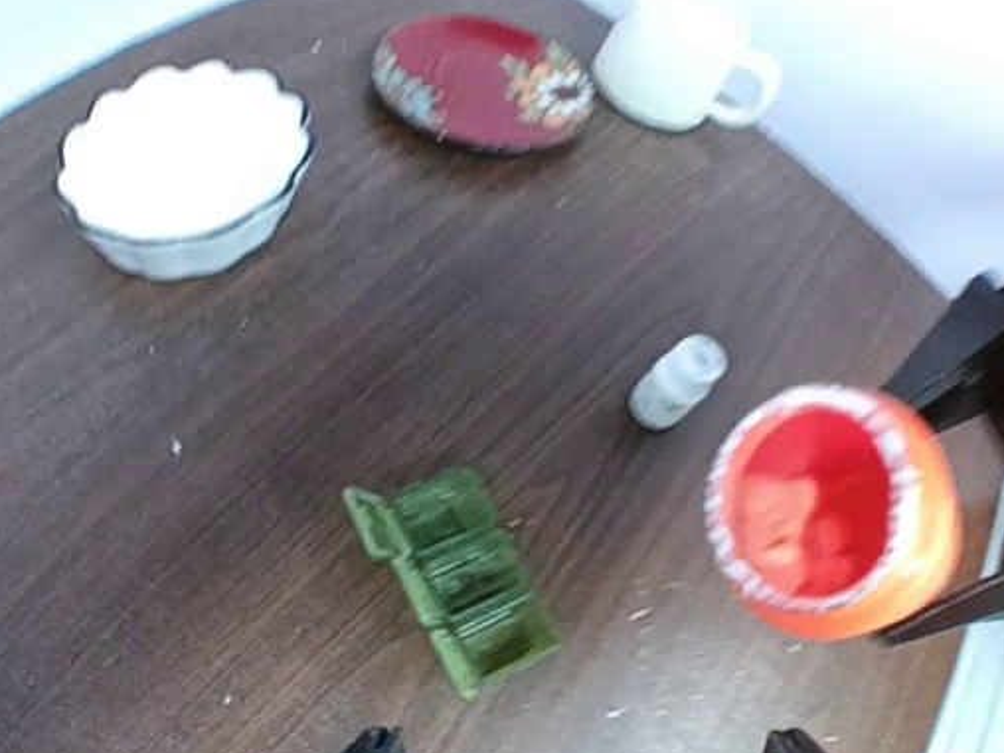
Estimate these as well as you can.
Would the orange bottle at (831, 495) need a longer hook than the small white bottle at (686, 372) to pull it in to the camera?
no

Should the photographer's focus distance for the small white bottle at (686, 372) be set nearer or farther compared with that for the orange bottle at (831, 495)?
farther

